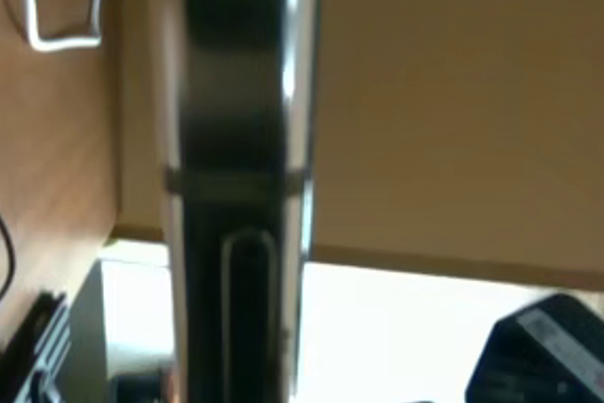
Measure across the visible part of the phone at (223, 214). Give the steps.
Physical span ≈ 1.1 cm
Endpoints: (169, 213), (306, 216)
Apparent span = √((306 − 169)² + (216 − 213)²) = 137 px
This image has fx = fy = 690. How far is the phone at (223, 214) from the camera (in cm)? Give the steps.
Distance = focal length × physical span ÷ apparent span = 690 × 1.1 ÷ 137 = 5.5 cm
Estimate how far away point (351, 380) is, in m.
2.44
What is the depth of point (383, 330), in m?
2.35
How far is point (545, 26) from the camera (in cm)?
82.0
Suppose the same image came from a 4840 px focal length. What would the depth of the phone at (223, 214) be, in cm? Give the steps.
Distance = focal length × physical span ÷ apparent span = 4840 × 1.1 ÷ 137 = 38.9 cm
